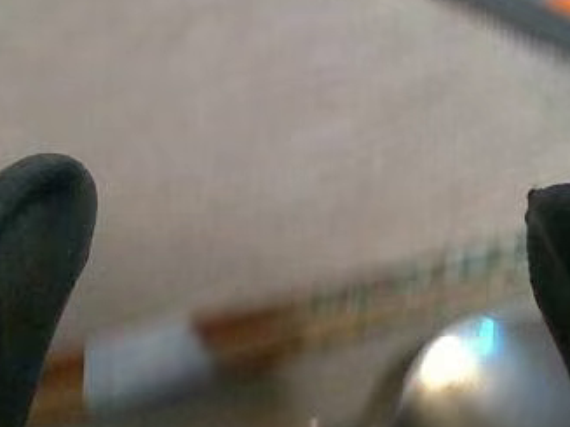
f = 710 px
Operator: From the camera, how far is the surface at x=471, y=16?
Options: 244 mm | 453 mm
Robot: 244 mm
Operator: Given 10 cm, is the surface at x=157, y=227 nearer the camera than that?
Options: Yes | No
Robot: No
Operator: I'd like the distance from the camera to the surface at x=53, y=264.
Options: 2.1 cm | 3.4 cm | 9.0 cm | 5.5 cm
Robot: 9.0 cm
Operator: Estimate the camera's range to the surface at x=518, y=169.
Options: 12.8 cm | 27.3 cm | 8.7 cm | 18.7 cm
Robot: 18.7 cm
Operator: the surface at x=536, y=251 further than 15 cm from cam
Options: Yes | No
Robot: No
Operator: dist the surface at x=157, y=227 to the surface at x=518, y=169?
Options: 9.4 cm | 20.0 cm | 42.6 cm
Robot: 9.4 cm
